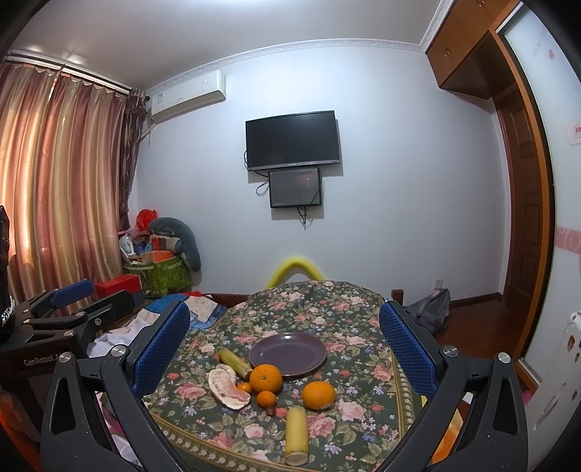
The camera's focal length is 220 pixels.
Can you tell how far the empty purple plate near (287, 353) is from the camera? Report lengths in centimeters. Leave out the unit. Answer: 53.6
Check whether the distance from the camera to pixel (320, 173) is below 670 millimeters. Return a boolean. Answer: False
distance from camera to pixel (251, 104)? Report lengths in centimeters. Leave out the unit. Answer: 169.9
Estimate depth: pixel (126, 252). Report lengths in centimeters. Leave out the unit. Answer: 170.3
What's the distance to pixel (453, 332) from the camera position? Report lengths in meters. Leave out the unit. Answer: 1.284
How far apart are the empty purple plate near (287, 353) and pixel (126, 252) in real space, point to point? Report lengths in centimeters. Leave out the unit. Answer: 187.4
